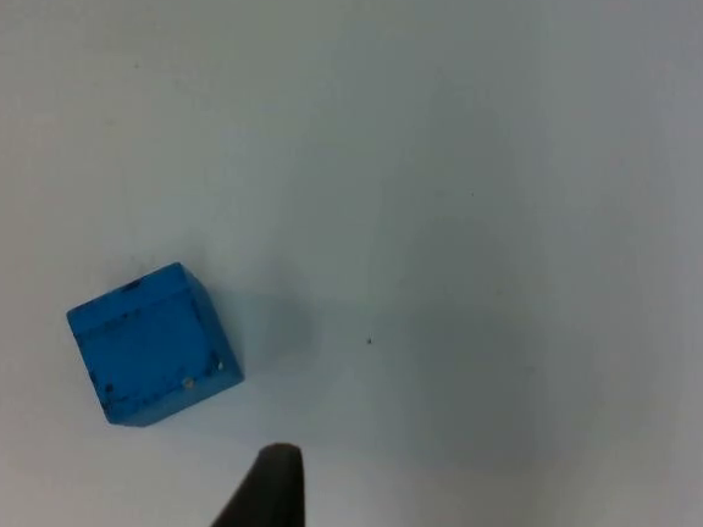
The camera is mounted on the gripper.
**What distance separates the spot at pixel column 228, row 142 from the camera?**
14.7 inches.

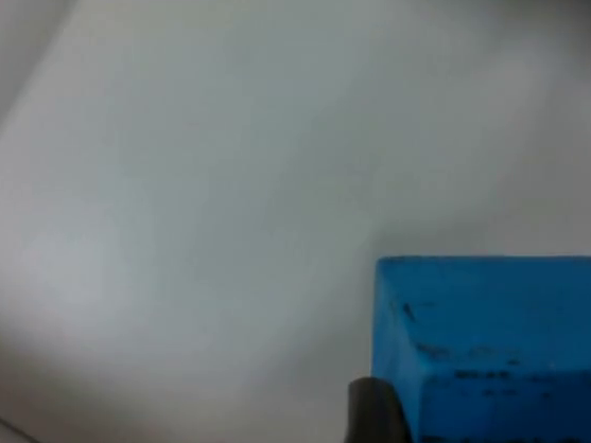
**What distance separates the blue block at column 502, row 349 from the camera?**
4.1 inches.

